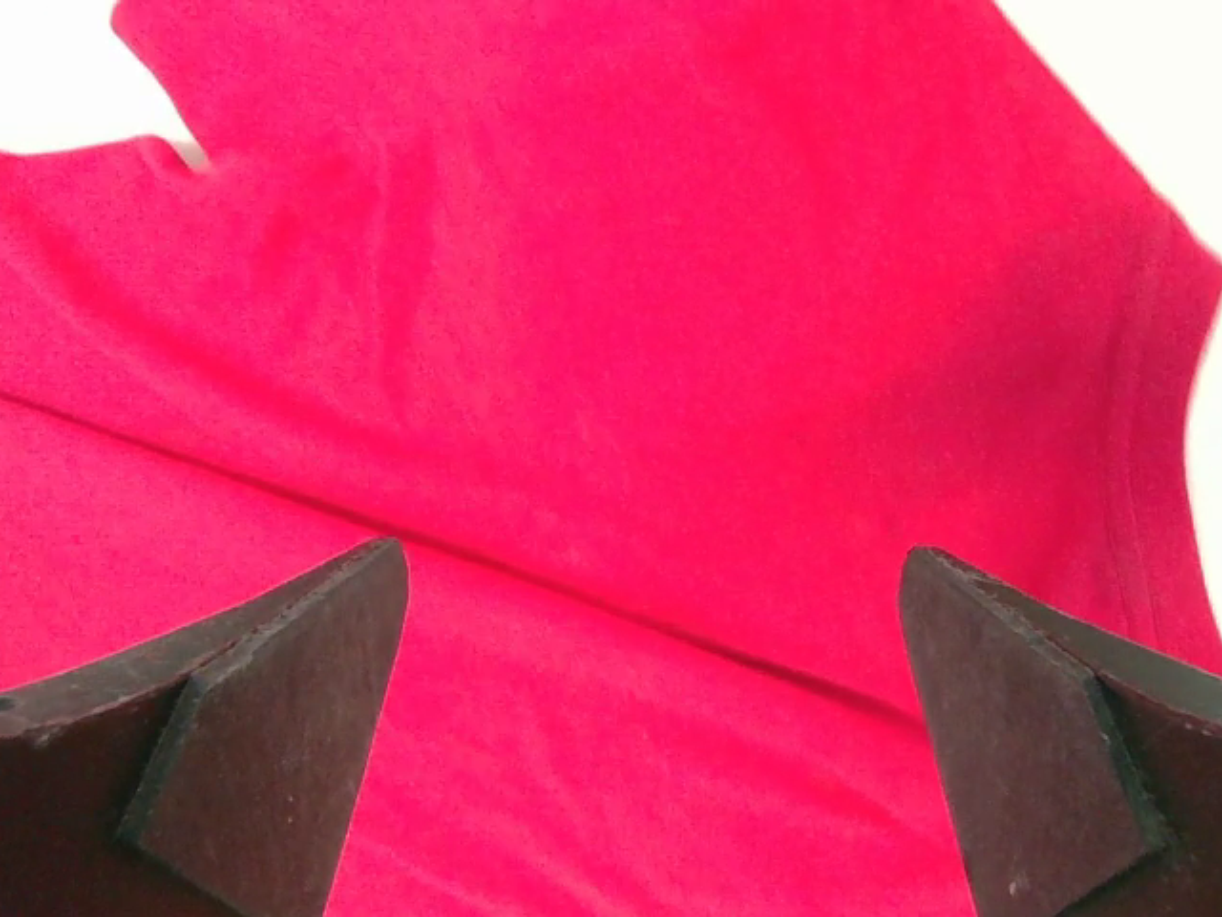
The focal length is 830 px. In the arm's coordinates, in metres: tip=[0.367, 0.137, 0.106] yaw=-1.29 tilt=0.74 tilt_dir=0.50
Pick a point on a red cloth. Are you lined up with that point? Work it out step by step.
Red cloth: at (676, 304)
Where the gripper would land if it went straight down: (722, 465)
Error right in the picture ≈ -0.014 m
Error up in the picture ≈ 0.048 m
Picture right, in the arm's axes = (cos(yaw), sin(yaw)) = (cos(-1.29), sin(-1.29)) = (0.277, -0.961)
Picture up, in the arm's axes = (-sin(yaw), cos(yaw)) = (0.961, 0.277)
Move = error right × picture right + error up × picture up = -0.014 × (0.277, -0.961) + 0.048 × (0.961, 0.277) = (0.042, 0.027) m
New position = tip + move = (0.367, 0.137) + (0.042, 0.027) = (0.409, 0.164) m
Length of the move = √(0.042² + 0.027²) = 0.050 m
Lined up (within 0.02 m)? 0.050 ≥ 0.02, so no
